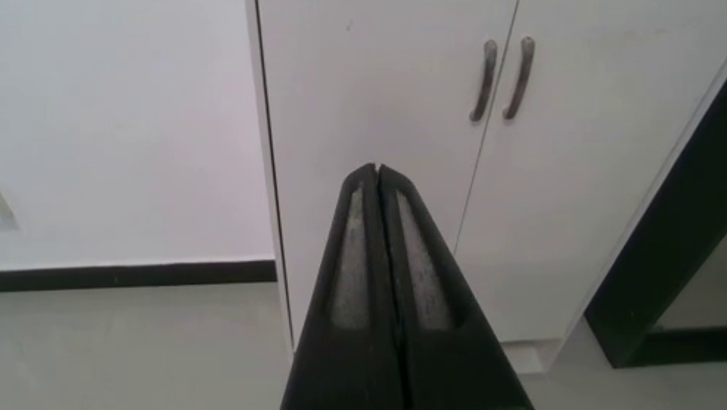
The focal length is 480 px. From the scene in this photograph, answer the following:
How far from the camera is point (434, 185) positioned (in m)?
0.590

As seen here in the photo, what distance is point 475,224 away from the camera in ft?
2.130

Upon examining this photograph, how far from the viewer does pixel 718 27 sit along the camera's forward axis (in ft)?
1.613

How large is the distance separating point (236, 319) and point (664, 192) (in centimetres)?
82.6

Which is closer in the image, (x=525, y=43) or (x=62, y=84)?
(x=525, y=43)

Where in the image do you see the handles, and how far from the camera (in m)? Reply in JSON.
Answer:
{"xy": [521, 80], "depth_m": 0.498}

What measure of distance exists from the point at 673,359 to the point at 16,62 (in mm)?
1315

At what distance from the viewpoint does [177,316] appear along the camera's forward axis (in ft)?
3.307

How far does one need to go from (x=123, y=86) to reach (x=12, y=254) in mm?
498

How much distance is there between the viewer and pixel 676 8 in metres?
0.472

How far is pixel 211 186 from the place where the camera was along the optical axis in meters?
0.891

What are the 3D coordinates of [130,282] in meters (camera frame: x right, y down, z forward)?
(-0.513, 0.170, 1.033)

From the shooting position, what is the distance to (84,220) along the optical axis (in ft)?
2.993

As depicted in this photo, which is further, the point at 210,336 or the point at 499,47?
the point at 210,336

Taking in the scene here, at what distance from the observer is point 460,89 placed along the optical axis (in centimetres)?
50.1

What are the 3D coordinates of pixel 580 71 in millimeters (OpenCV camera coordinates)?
(220, -137, 505)

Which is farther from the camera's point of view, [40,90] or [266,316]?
[266,316]

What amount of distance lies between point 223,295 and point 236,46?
564 mm
